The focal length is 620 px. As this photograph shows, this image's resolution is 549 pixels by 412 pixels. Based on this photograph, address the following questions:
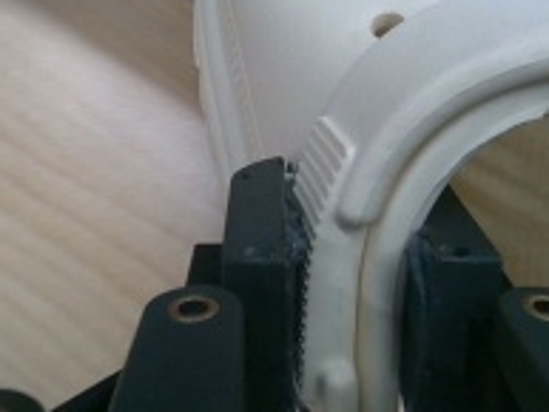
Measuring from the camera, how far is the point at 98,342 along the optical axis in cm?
21.0

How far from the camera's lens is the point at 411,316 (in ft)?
0.27

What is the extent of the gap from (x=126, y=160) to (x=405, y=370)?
0.542 feet

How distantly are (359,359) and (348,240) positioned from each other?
1.7 cm

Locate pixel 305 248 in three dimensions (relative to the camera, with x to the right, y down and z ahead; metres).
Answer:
(0.004, 0.006, 0.084)

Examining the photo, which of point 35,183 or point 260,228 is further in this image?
point 35,183

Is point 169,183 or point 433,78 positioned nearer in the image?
point 433,78

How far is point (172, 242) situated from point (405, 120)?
0.494 feet

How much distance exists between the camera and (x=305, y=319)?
0.276 feet

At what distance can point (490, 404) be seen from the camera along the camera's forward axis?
0.07 m

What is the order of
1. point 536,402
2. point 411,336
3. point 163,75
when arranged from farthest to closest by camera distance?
1. point 163,75
2. point 411,336
3. point 536,402

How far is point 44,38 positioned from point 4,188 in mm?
63

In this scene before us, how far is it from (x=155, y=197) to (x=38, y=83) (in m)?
0.07

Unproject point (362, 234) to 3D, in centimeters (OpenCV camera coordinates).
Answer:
(1.2, 0.4, 8.3)

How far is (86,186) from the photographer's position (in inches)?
8.83

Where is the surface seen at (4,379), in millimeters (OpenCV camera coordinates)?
(-89, 57, 207)

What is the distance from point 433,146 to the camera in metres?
0.08

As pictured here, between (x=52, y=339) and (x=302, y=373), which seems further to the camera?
(x=52, y=339)

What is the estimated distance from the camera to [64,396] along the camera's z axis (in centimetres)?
20.5

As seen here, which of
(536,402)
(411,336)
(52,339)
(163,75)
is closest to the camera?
(536,402)

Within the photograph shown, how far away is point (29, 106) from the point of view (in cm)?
23.3

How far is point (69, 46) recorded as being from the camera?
240 mm
